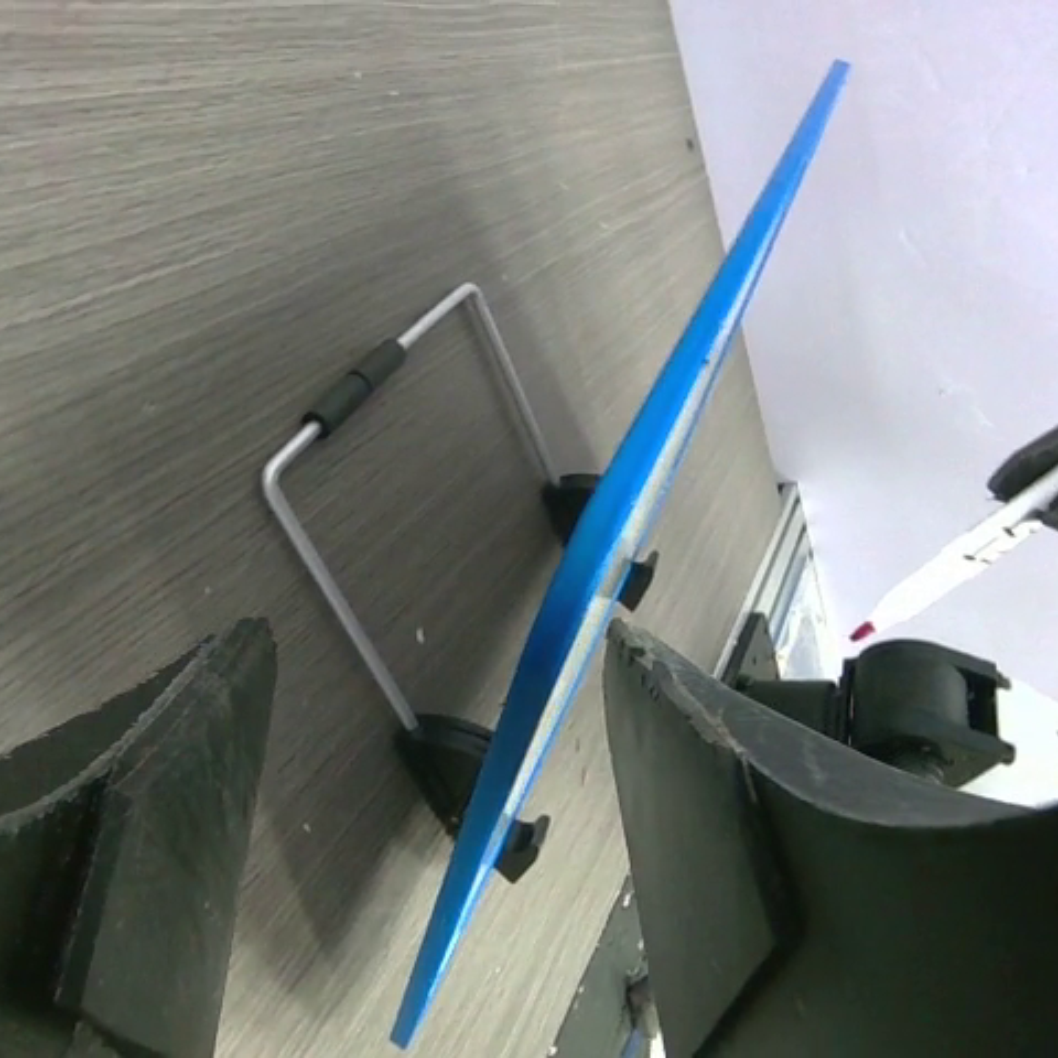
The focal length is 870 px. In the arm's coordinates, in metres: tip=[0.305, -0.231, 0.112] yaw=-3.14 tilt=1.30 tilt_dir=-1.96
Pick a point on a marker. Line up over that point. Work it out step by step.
Marker: at (1010, 523)
Spot straight below the gripper: (104, 664)
Error right in the image ≈ 0.157 m
Error up in the image ≈ 0.040 m
Image right, in the arm's axes = (cos(yaw), sin(yaw)) = (cos(-3.14), sin(-3.14)) = (-1.000, -0.002)
Image up, in the arm's axes = (-sin(yaw), cos(yaw)) = (0.002, -1.000)
Move = error right × image right + error up × image up = 0.157 × (-1.000, -0.002) + 0.040 × (0.002, -1.000) = (-0.157, -0.040) m
Goal = tip + move = (0.305, -0.231) + (-0.157, -0.040) = (0.148, -0.271) m
Distance to move = √((-0.157)² + (-0.040)²) = 0.162 m
Already lined up (within 0.02 m)? 0.162 ≥ 0.02, so no
